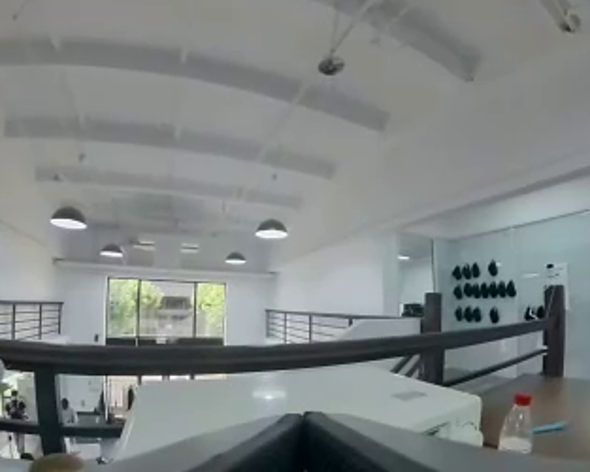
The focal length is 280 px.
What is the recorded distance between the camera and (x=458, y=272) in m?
4.626

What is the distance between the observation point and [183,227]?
6345mm

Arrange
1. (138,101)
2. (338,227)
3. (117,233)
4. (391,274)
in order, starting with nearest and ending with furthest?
(138,101)
(391,274)
(338,227)
(117,233)

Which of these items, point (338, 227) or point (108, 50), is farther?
point (338, 227)

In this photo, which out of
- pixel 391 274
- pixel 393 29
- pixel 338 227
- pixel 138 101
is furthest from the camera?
pixel 338 227

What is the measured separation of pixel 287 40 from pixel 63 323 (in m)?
7.077

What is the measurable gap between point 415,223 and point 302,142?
2092 millimetres

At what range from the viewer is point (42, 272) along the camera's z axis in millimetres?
5008

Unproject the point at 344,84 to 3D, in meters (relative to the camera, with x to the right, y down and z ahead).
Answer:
(0.558, -1.769, 3.109)

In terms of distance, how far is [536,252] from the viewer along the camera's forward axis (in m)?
3.380

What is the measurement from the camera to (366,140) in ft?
13.610

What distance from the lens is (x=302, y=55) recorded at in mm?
2771

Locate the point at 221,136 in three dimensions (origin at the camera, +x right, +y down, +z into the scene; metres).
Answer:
(-1.113, -1.521, 4.197)

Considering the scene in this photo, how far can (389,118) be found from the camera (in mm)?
3633

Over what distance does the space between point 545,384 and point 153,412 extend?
1.787 m

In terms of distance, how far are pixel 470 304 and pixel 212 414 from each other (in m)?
5.168

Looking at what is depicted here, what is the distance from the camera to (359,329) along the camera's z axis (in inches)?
107.80

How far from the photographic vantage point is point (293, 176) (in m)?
5.107

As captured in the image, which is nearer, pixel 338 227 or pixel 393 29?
pixel 393 29

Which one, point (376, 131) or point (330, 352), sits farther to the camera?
point (376, 131)

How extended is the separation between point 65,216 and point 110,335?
3642mm

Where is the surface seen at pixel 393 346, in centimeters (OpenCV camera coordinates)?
(36.2, 40.2, 96.0)

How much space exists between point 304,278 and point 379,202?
107.26 inches
